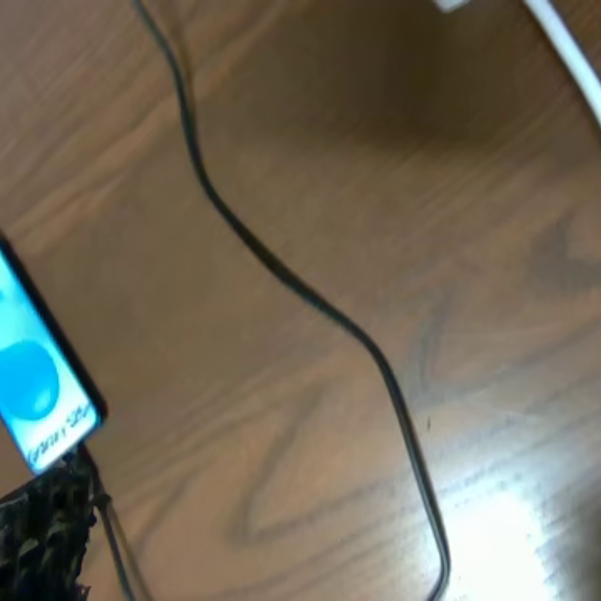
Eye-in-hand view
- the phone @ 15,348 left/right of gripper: left
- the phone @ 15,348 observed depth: 36.9 centimetres
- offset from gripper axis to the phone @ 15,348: left 22.1 centimetres, down 11.3 centimetres
